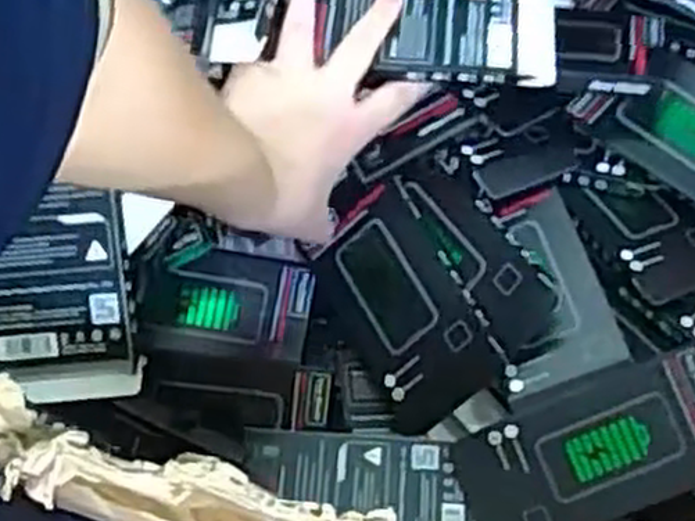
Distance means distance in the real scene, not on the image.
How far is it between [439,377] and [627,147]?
0.613 ft

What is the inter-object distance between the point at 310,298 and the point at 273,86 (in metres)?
0.147

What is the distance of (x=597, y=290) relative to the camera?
2.065 feet

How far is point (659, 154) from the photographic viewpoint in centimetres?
63.7

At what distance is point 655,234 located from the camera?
63.7 cm

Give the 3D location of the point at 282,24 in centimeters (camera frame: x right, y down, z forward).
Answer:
(-3.5, -12.9, 59.1)

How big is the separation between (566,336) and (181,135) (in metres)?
0.284

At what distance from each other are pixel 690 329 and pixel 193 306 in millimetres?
303

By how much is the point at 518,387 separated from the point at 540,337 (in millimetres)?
32

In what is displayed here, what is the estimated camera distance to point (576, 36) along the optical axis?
0.650 m

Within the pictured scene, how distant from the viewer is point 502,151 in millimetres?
638

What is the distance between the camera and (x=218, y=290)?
2.180 feet

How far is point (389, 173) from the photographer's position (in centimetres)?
62.7

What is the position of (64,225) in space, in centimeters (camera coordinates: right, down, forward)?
(-14.7, -1.8, 56.1)

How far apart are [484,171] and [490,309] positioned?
8.6 cm

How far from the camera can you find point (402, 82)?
610 mm

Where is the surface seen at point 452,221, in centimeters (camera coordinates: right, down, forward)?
(6.3, -2.3, 62.0)

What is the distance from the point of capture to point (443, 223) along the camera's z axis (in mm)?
622
